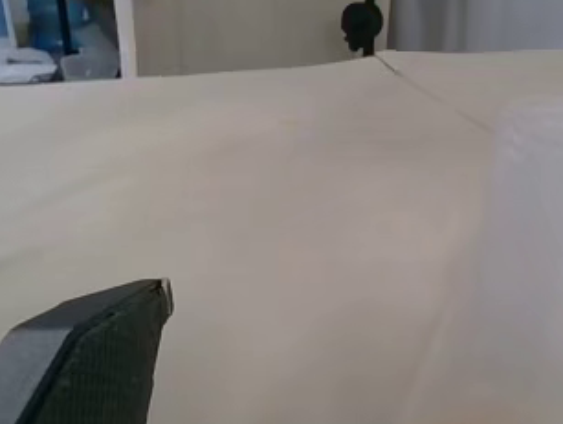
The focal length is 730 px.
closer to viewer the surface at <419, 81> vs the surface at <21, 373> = surface at <21, 373>
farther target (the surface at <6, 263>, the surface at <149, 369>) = surface at <6, 263>
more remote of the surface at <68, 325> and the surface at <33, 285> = surface at <33, 285>
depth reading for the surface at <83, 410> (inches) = 2.9
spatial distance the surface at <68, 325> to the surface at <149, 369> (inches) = 0.8
